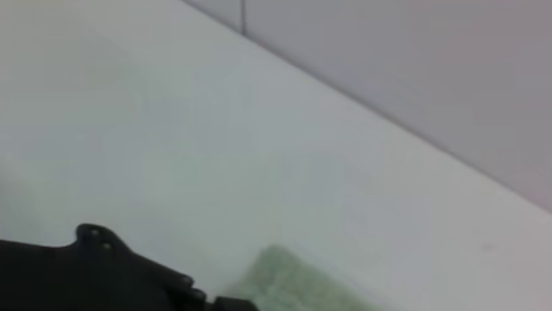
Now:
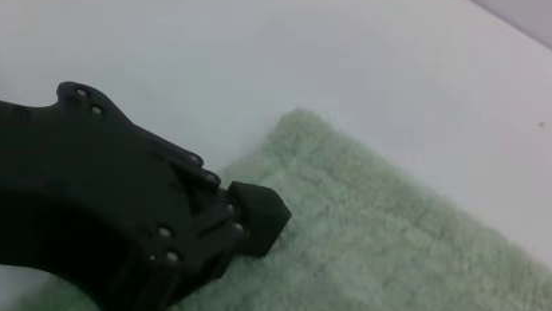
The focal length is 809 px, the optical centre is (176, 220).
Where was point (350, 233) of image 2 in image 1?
out of view
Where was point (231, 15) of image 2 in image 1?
[223, 166]
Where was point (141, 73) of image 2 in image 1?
[148, 218]
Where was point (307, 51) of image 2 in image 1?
[286, 193]
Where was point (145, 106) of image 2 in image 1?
[151, 246]
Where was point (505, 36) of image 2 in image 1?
[455, 173]
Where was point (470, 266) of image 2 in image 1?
out of view
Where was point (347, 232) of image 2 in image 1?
out of view
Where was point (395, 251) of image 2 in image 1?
out of view
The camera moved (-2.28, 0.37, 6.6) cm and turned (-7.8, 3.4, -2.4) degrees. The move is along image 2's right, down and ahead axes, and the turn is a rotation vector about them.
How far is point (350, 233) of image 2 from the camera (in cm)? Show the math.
Match in image 1: out of view, so can't triangulate
Estimated depth ≈ 27.4 cm
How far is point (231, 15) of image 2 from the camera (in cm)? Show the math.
Match in image 1: (223, 166)
Lens distortion: small
Corrected for the turn = (223, 166) rotated by (7.8, -3.4, 2.4) degrees = (180, 55)
Disparity in x = 180 - 231 = -51 px
Pixels from centre = 180 - 176 = 4 px
Depth = (focal length · move right - pixels from centre · move ahead) / disparity = (809 · (-2.28) - 4 · 6.6) / (-51) = (-1844.52 - 26.4) / (-51) = -1870.92 / (-51) = 36.7 cm
